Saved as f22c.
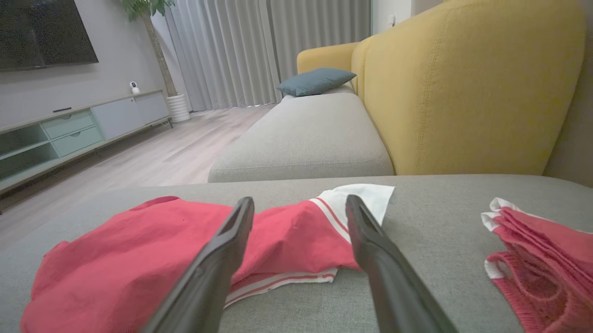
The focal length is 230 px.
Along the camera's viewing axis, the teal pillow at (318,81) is 1.61 m out.
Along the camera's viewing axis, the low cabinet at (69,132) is 1.83 m out.
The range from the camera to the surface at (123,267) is 0.24 m.
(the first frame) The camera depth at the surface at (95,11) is 2.31 m.
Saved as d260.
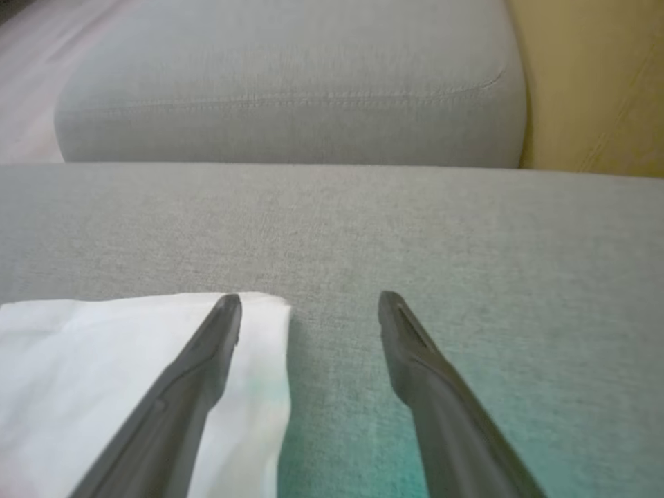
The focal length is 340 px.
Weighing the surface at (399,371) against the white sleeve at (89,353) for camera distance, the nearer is the surface at (399,371).
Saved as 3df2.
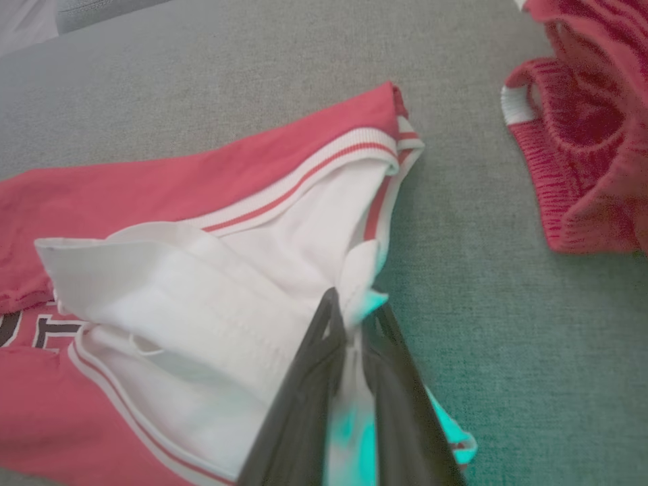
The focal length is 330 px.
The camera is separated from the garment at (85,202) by 0.19 m.
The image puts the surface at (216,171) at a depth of 0.17 m.
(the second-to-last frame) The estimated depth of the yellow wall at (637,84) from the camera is 0.25 m.
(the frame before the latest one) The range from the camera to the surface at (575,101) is 0.30 m.
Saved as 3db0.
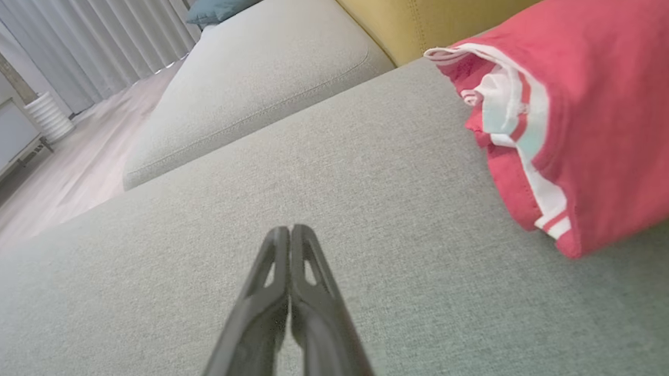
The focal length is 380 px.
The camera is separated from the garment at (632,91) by 0.17 m.
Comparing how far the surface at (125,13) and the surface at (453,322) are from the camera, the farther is the surface at (125,13).
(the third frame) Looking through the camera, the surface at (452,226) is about 0.14 m away.
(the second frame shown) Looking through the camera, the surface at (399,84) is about 0.33 m away.
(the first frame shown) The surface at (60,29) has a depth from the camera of 1.93 m.
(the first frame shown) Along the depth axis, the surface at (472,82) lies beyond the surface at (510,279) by 0.22 m.
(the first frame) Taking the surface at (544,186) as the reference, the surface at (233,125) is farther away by 2.34 m.
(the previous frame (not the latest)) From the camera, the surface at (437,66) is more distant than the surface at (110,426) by 0.05 m.
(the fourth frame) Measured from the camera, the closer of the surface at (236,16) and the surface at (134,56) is the surface at (236,16).
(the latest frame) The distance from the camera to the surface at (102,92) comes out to 3.69 m.
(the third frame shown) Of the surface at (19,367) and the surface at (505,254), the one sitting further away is the surface at (19,367).
